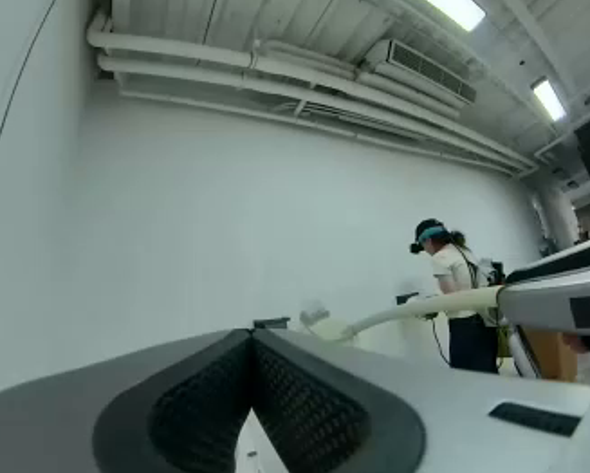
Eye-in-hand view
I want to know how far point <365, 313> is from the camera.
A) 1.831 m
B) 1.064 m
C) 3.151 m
A
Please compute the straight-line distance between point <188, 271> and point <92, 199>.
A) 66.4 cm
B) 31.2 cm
A
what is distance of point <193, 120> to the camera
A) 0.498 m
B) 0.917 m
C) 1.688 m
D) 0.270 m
C
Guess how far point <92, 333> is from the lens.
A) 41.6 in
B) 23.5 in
A
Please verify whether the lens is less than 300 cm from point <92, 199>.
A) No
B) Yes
B
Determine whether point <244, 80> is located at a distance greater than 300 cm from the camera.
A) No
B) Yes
A
